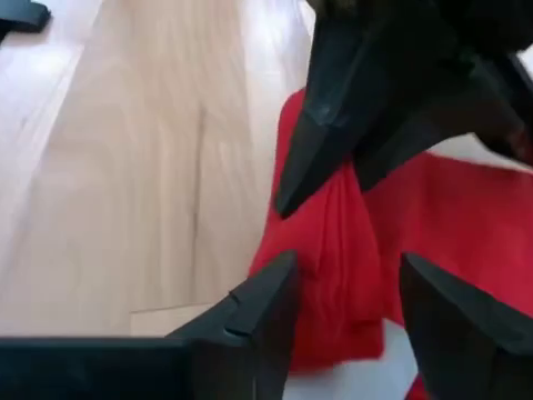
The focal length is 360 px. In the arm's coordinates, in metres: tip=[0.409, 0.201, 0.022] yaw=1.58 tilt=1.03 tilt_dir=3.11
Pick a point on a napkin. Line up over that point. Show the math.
Napkin: pixel (338, 272)
Spot straight below the gripper: (348, 271)
Gap right in the image ≈ -0.003 m
Gap up in the image ≈ -0.001 m
Image right, in the arm's axes = (cos(yaw), sin(yaw)) = (cos(1.58), sin(1.58)) = (-0.009, 1.000)
Image up, in the arm's axes = (-sin(yaw), cos(yaw)) = (-1.000, -0.009)
Move = gap right · image right + gap up · image up = -0.003 · (-0.009, 1.000) + (-0.001) · (-1.000, -0.009) = (0.001, -0.003) m
Target = tip + move = (0.409, 0.201) + (0.001, -0.003) = (0.410, 0.198) m
Length of the move = √(0.001² + (-0.003)²) = 0.003 m
Already lined up (within 0.02 m)? 0.003 < 0.02, so yes
